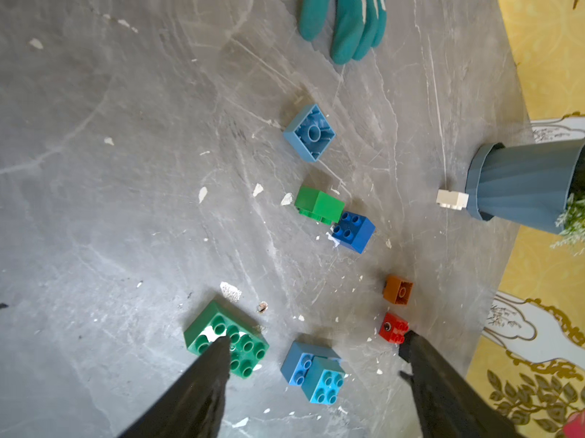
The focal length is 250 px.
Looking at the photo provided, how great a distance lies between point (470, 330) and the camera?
533 millimetres

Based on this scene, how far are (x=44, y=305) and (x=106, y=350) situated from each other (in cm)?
4.5

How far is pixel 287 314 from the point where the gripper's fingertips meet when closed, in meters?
0.16

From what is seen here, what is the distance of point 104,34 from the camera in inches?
5.81

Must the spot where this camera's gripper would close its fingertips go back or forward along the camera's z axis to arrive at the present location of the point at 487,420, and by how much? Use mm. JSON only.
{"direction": "back", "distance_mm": 40}

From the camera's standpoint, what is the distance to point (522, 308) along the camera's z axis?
584mm

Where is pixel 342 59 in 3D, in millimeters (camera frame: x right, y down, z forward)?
(46, -135, 213)

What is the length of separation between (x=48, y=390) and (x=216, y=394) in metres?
0.15

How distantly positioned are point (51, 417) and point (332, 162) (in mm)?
267

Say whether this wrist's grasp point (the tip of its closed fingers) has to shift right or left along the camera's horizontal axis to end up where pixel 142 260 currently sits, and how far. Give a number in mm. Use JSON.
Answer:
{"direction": "left", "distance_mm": 112}

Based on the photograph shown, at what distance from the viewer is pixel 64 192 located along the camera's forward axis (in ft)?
0.51

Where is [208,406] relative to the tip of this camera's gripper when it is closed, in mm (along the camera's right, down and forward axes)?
(-37, 9, -12)

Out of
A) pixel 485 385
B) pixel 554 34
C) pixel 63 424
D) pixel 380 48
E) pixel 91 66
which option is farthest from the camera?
pixel 485 385

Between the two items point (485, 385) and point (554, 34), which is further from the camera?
point (485, 385)

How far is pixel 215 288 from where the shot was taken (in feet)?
0.69

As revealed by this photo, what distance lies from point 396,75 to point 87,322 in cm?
34.3

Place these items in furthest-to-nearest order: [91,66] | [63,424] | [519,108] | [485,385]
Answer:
[485,385], [519,108], [63,424], [91,66]

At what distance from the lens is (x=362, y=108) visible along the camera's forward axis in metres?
0.25

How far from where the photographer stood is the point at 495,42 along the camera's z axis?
364mm

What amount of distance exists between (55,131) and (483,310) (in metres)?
0.76

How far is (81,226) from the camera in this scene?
161mm

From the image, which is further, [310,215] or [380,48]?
[380,48]

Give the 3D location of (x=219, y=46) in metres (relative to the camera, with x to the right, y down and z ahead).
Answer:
(-0.050, -0.114, 0.176)

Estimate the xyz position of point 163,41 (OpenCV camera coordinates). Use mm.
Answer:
(-80, -105, 161)

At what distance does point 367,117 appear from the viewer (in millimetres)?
257

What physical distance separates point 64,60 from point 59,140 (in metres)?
0.04

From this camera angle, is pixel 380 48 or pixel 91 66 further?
pixel 380 48
